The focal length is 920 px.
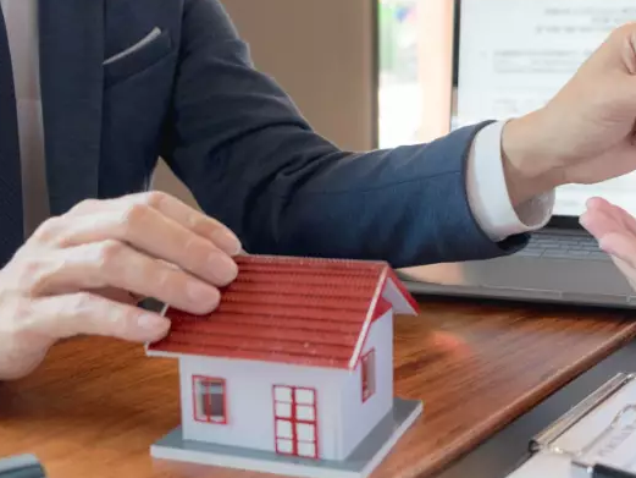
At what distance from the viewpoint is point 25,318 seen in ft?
2.03

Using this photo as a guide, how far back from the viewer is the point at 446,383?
68cm

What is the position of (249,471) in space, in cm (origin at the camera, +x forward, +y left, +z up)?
(55, 4, -13)

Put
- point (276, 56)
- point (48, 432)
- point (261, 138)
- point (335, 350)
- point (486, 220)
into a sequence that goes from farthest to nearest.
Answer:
point (276, 56), point (261, 138), point (486, 220), point (48, 432), point (335, 350)

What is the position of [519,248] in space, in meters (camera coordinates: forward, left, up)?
(0.84, -0.19, -0.01)

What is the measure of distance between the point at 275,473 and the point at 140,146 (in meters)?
0.61

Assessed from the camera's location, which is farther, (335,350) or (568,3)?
(568,3)

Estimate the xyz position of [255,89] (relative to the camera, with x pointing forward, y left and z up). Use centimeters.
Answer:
(110, 7, 18)

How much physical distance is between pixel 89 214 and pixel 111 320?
3.2 inches

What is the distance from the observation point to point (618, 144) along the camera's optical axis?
0.77 metres

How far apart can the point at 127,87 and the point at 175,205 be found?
0.43 m

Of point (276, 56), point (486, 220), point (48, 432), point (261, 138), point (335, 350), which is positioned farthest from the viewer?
point (276, 56)

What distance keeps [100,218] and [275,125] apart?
464 millimetres

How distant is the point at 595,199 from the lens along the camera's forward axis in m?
0.64

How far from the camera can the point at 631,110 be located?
27.9 inches

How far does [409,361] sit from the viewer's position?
0.72 m

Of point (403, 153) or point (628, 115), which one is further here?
point (403, 153)

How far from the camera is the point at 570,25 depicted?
1174 millimetres

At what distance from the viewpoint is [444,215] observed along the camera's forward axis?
2.69ft

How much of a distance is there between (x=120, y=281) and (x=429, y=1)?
1.87 meters

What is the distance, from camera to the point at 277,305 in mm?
564

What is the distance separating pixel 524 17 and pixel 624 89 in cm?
54

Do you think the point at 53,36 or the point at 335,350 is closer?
the point at 335,350
